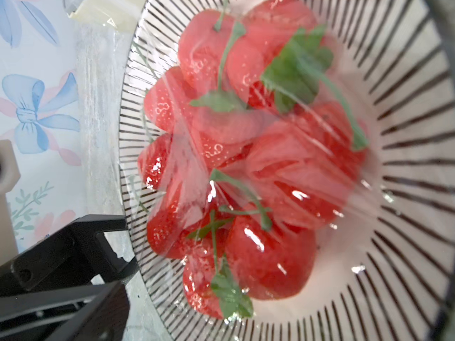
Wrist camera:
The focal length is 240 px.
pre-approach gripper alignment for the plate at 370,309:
1.9 inches right, then 0.1 inches down.
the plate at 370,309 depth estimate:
3.7 inches.
